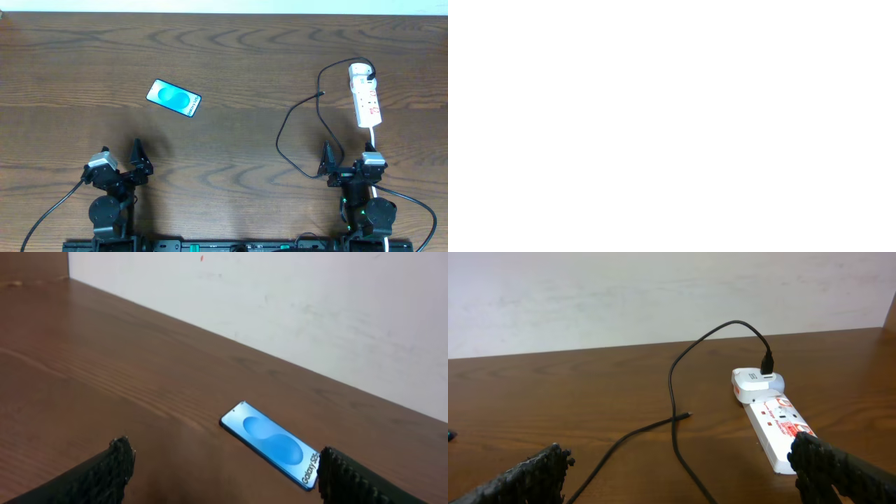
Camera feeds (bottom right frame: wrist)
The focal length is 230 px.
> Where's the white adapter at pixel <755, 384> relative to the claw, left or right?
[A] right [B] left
[A]
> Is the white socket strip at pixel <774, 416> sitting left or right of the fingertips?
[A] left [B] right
[B]
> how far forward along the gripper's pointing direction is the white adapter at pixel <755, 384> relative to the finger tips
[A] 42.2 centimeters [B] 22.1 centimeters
[B]
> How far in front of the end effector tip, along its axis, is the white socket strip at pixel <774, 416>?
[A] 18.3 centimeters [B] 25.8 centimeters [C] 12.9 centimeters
[A]
